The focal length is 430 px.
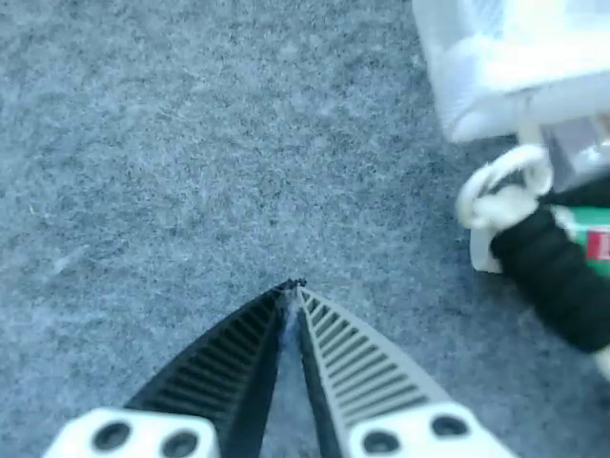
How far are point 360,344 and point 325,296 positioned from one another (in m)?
0.039

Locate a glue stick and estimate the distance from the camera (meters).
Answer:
(593, 222), 0.108 meters

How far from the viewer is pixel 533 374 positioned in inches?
4.84

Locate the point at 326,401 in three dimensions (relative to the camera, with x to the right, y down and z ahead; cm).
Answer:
(0.4, 3.2, 8.1)

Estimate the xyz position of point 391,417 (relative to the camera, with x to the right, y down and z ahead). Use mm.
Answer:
(14, 31, 70)

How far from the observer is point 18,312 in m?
0.152

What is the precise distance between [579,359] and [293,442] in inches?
3.39

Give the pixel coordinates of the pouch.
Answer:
(515, 68)

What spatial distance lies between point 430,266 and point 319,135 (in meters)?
0.054

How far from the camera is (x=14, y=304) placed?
15.2 cm

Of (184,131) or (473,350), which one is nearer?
(473,350)

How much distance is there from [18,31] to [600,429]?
239mm

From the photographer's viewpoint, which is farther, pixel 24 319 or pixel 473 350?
pixel 24 319

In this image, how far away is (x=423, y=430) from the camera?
65mm

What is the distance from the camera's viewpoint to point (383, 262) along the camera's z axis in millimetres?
133

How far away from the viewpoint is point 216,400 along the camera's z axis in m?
0.078

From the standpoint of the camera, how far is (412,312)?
13.0 centimetres

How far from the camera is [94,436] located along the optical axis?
0.066 m
